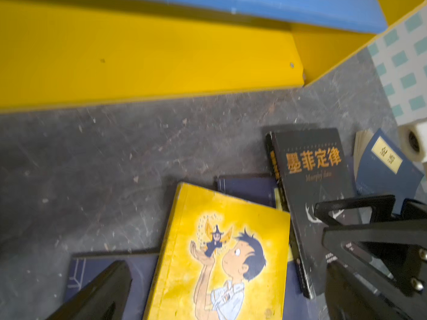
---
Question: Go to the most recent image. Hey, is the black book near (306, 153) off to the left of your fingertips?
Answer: No

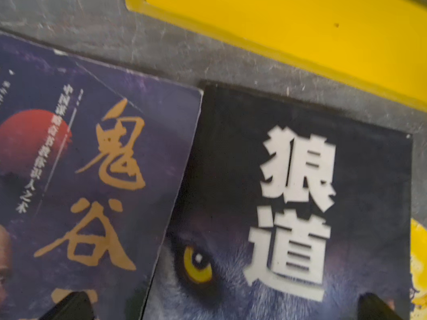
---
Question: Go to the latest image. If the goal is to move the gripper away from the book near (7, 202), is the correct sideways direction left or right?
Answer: Right

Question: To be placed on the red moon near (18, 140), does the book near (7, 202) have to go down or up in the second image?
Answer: Up

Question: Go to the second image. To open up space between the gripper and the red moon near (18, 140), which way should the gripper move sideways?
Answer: Right

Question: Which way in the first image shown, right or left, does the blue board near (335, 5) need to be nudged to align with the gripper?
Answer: Left

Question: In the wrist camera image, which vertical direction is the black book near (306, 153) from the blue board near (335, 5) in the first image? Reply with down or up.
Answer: Down

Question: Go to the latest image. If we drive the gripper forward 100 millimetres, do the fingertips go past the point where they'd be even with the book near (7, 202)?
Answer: Yes

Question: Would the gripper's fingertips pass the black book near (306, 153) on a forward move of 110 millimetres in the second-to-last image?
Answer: No

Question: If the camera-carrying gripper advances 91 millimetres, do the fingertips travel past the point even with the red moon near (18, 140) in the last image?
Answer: Yes

